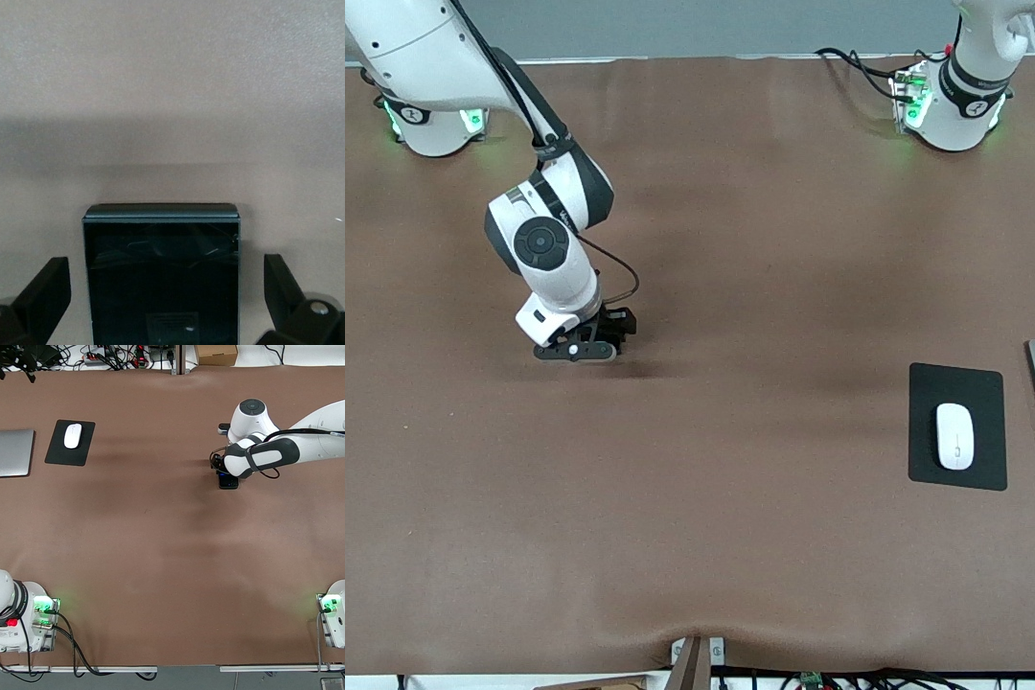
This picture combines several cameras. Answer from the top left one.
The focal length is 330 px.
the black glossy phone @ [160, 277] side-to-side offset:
0.2 centimetres to the left
